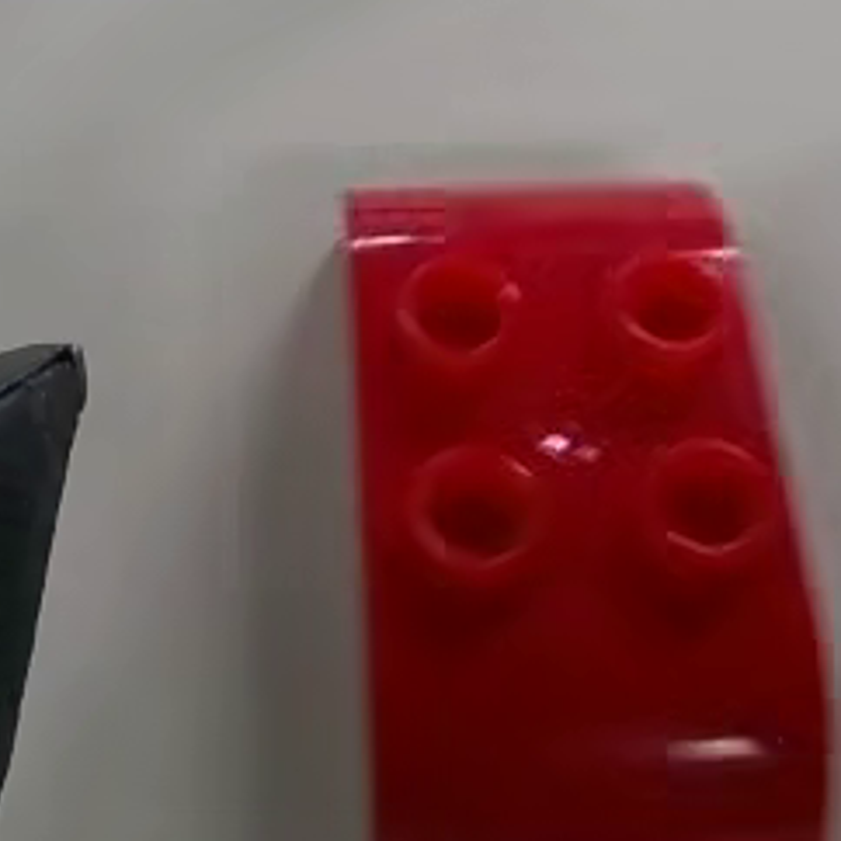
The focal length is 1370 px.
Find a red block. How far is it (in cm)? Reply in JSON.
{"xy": [595, 648], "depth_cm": 9.6}
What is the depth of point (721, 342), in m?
0.11
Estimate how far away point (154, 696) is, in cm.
10.9
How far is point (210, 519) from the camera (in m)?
0.12
